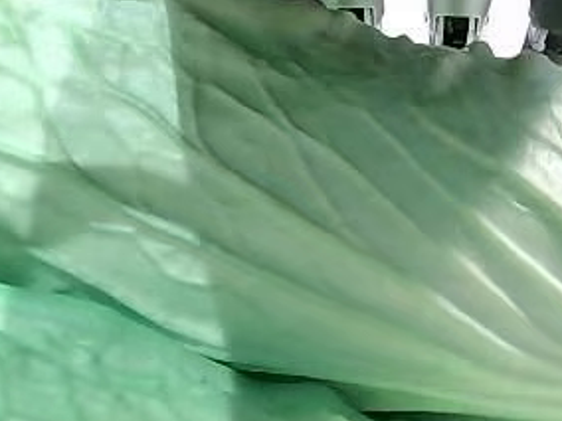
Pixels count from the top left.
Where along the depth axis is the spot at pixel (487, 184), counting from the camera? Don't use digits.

ten centimetres

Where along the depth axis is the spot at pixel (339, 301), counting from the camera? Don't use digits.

ten centimetres

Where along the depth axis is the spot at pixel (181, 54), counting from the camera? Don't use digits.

twelve centimetres

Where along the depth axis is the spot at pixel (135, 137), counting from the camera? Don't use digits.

eleven centimetres

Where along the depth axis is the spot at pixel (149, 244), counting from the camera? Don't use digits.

eleven centimetres

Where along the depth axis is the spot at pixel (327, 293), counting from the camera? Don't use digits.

ten centimetres

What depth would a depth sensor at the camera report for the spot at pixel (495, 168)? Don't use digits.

ten centimetres

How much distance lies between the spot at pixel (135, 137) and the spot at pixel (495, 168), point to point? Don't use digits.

six centimetres

